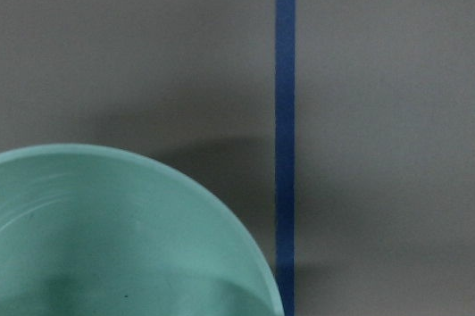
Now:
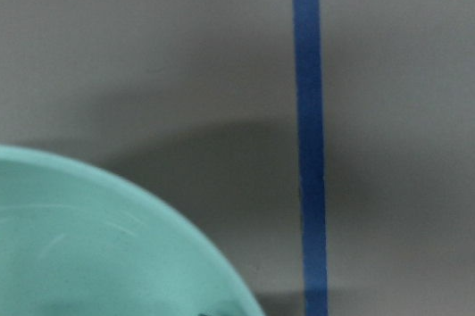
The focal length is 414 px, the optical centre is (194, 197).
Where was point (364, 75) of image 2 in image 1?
[325, 109]
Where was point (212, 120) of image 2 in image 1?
[209, 138]
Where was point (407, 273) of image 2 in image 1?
[355, 262]
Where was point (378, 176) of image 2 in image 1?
[334, 185]
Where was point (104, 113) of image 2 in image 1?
[127, 129]
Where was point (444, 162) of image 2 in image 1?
[383, 176]
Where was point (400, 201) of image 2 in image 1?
[350, 205]
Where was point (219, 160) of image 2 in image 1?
[213, 169]
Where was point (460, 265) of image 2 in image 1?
[395, 257]
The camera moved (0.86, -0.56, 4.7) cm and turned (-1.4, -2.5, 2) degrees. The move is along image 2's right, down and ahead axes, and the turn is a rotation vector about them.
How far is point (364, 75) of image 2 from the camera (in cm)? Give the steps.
In image 1: (325, 109)
Lens distortion: small
Corrected for the turn = (325, 109) rotated by (1.4, 2.5, -2) degrees = (343, 92)
Shift in x = 343 - 364 = -21 px
Pixels from centre = 343 - 194 = 149 px
Depth = (focal length * move right - pixels from centre * move ahead) / shift = (414 * 0.86 - 149 * 4.7) / (-21) = (356.04 - 700.3) / (-21) = -344.26 / (-21) = 16.4 cm
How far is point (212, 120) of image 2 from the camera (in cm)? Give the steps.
In image 1: (209, 138)
Lens distortion: small
Corrected for the turn = (209, 138) rotated by (1.4, 2.5, -2) degrees = (225, 127)
Shift in x = 225 - 212 = 13 px
Pixels from centre = 225 - 194 = 31 px
Depth = (focal length * move right - pixels from centre * move ahead) / shift = (414 * 0.86 - 31 * 4.7) / 13 = (356.04 - 145.7) / 13 = 210.34 / 13 = 16.2 cm
